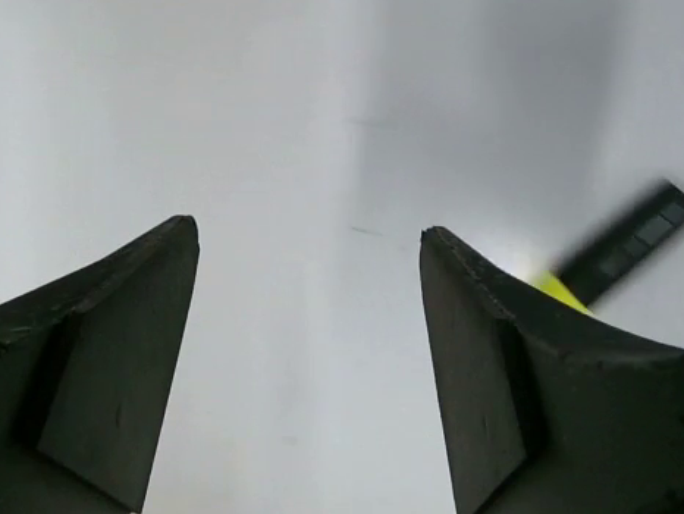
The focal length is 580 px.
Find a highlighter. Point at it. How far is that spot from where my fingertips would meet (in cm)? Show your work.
Where the fingertips would meet: at (305, 237), depth ≈ 14.9 cm
Highlighter: at (626, 244), depth ≈ 28.6 cm
Forward = object depth − fingertip depth = 28.6 − 14.9 = 13.7 cm
Right of the fingertips ≈ 15.4 cm
Down from the fingertips ≈ 1.9 cm
Total distance = √(forward² + right² + down²) = √(13.7² + 15.4² + 1.9²) = 20.7 cm
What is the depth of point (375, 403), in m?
0.352
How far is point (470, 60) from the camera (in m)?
0.308
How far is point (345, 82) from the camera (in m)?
0.331
